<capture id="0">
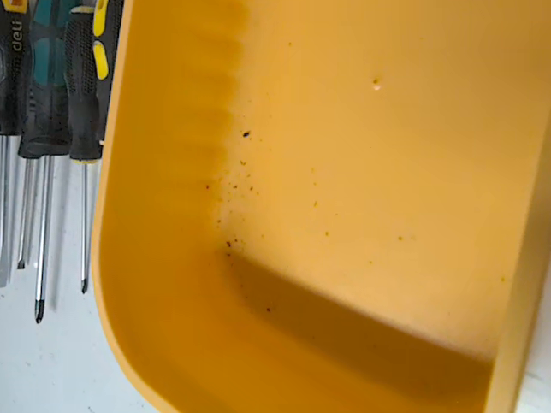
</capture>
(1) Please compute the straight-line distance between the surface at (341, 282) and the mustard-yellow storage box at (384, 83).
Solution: 75 millimetres.
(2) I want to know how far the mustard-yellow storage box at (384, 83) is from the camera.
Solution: 221 millimetres.
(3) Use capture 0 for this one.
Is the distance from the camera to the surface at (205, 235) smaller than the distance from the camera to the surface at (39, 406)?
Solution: Yep.
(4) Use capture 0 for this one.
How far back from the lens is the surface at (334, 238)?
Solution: 236 millimetres.
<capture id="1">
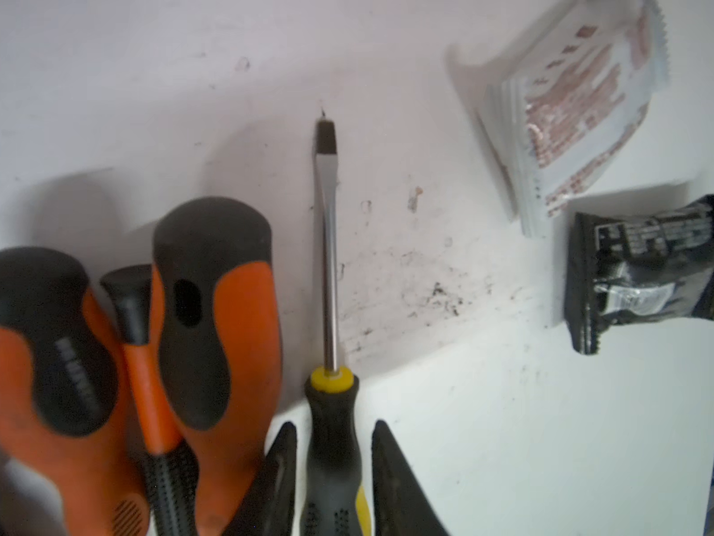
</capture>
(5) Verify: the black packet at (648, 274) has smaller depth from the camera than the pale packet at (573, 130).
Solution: Nope.
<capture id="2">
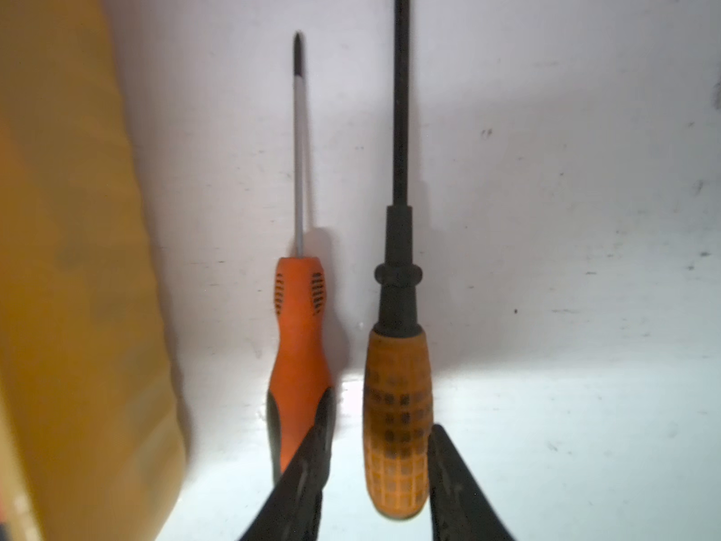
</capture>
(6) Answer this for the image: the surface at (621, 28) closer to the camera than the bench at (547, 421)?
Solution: Yep.
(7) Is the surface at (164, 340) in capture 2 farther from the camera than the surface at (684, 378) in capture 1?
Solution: Nope.
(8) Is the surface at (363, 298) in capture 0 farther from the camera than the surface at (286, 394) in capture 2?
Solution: Yep.
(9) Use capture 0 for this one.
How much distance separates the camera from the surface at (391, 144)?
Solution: 221 millimetres.
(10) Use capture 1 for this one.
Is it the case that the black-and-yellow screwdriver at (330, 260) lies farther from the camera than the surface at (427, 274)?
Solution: Nope.
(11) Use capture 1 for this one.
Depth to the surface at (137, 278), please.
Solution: 69 millimetres.
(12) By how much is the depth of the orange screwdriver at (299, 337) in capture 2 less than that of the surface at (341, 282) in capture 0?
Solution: 126 millimetres.
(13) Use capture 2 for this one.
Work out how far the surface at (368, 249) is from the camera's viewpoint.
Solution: 118 millimetres.
